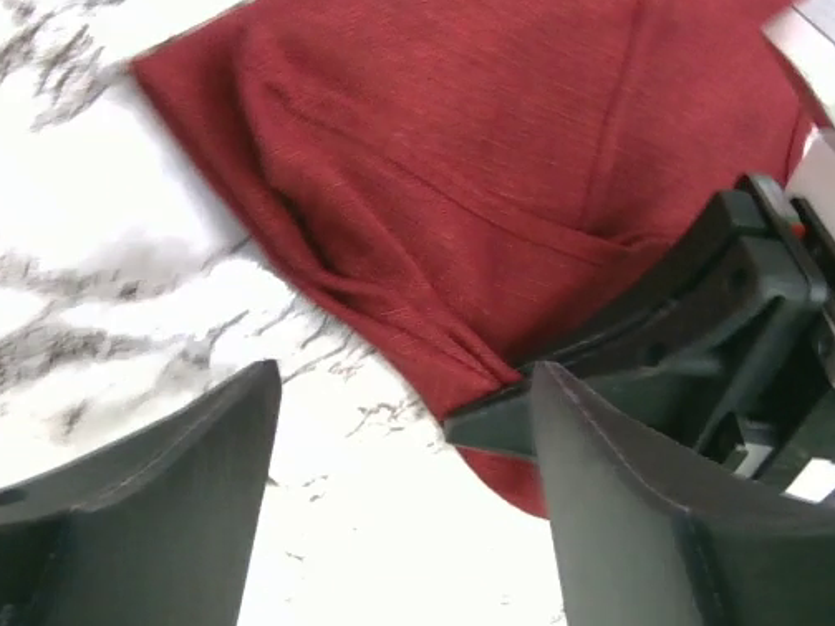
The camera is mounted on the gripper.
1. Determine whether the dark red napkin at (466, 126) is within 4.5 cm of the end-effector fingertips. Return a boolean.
False
